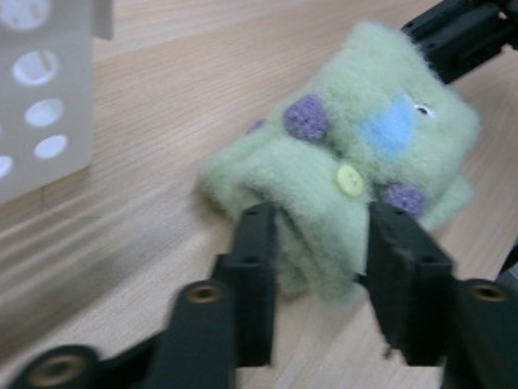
Between the green plush toy at (367,140) and the white basket at (9,47), what's closest to the camera?
The white basket.
Can I get the width of the purple pompom at (307,119)?
0.015 meters.
How far apart, point to point, are the purple pompom at (307,119) and the green plush toy at (367,140)?
0.023 meters.
How far off is the purple pompom at (307,119) from whoever took this picture?
0.132 meters.
